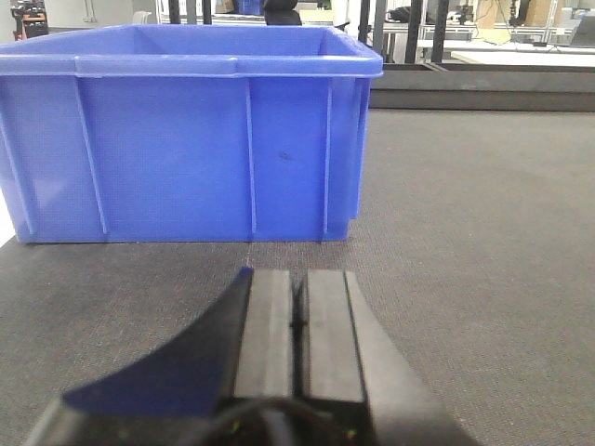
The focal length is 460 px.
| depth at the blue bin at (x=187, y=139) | 0.386 m |
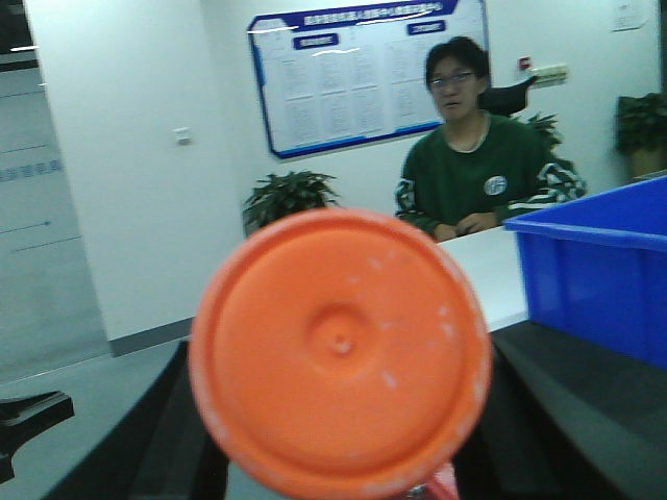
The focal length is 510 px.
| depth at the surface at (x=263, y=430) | 0.083 m |
